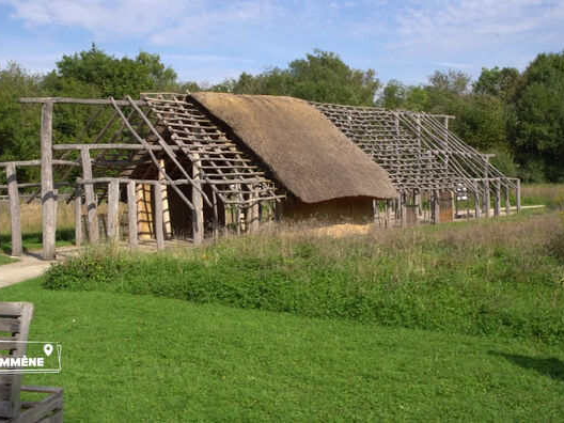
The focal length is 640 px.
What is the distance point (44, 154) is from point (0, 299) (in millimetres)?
6401

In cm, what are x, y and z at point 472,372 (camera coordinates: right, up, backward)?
(179, -151, -595)

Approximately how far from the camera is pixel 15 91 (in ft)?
117

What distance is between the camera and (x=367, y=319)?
7841 millimetres

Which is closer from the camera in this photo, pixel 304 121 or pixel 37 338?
pixel 37 338

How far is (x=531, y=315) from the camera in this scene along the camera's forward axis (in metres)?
7.31

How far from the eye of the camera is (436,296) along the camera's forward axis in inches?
318

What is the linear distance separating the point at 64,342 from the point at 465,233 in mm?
8508

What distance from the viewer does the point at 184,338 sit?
718 centimetres

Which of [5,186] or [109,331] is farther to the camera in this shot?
[5,186]

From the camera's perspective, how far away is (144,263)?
36.8 ft

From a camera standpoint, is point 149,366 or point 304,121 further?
point 304,121

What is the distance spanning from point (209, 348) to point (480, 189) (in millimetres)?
23587

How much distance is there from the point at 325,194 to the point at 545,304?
10.4 meters

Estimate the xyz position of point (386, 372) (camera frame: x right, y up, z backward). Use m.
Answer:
(0.98, -1.51, -5.95)

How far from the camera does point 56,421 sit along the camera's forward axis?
14.0 ft

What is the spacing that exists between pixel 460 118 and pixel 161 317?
36.3 metres

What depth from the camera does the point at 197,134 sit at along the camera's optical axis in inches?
712

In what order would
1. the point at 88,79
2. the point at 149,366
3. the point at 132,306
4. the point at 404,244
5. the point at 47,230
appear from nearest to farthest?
the point at 149,366 < the point at 132,306 < the point at 404,244 < the point at 47,230 < the point at 88,79

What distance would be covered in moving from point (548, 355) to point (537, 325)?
0.68 meters

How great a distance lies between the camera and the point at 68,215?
22.4m

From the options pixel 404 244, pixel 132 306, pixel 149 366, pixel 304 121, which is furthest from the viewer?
pixel 304 121

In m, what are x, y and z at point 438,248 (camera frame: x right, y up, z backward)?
(2.80, -0.66, -11.34)
